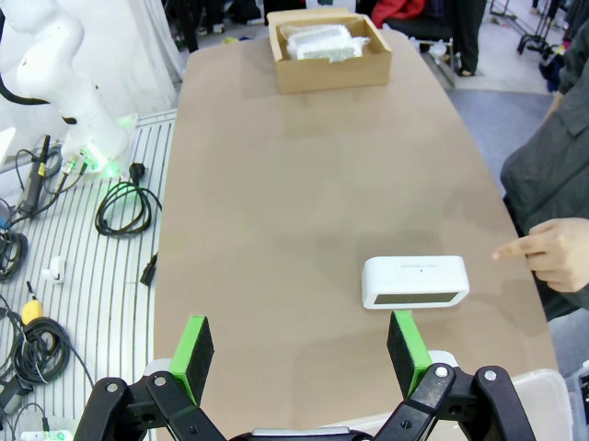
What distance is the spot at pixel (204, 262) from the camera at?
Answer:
It's roughly 19.5 in from the lens.
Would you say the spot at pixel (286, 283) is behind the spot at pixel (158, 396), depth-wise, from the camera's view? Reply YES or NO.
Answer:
YES.
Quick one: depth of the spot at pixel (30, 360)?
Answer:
Roughly 20.3 in.
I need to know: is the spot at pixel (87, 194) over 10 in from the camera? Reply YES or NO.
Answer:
YES.
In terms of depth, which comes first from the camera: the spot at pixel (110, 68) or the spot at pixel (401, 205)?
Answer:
The spot at pixel (401, 205).
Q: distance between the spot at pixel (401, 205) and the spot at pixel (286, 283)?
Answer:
About 8.8 in, straight-line.
